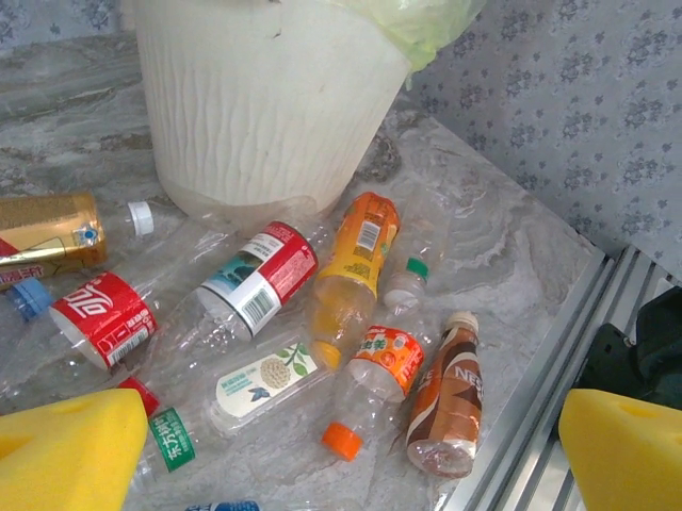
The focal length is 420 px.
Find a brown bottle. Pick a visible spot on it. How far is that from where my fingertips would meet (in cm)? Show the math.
Where the fingertips would meet: pixel (352, 413), depth: about 9.3 cm
Brown bottle: pixel (445, 414), depth: about 33.8 cm
Ahead = object depth - fingertip depth = 33.8 - 9.3 = 24.5 cm
Right of the fingertips: about 8.0 cm
Down from the fingertips: about 9.4 cm
Distance = sqrt(ahead^2 + right^2 + down^2) = sqrt(24.5^2 + 8.0^2 + 9.4^2) = 27.4 cm
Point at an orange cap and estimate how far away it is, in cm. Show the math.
Position in the image: (339, 439)
Edges: (326, 430), (358, 452)
Size in pixels = sqrt((358 - 326)^2 + (452 - 430)^2) = 39 px
Real size: about 3.1 cm
Depth = focal length * real size / size in pixels = 420 * 3.1 / 39 = 33.4 cm
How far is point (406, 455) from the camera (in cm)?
36.8
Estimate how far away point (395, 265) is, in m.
0.449
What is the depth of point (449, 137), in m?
0.697
